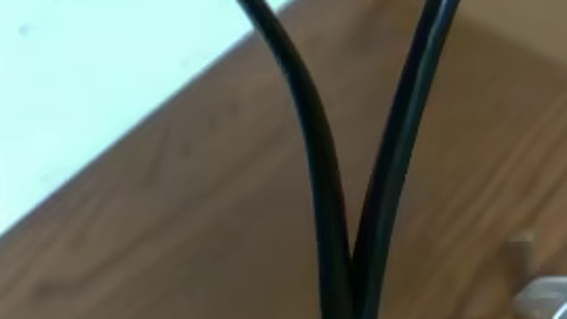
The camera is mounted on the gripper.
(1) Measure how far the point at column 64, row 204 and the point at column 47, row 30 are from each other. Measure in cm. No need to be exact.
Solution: 14 cm.
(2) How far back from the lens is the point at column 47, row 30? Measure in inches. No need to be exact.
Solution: 19 in.
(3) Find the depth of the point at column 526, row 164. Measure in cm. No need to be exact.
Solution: 47 cm.
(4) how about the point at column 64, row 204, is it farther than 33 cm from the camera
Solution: Yes.
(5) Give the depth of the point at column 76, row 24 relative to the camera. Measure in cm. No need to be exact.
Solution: 49 cm.
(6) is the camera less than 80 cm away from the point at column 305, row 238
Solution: Yes.
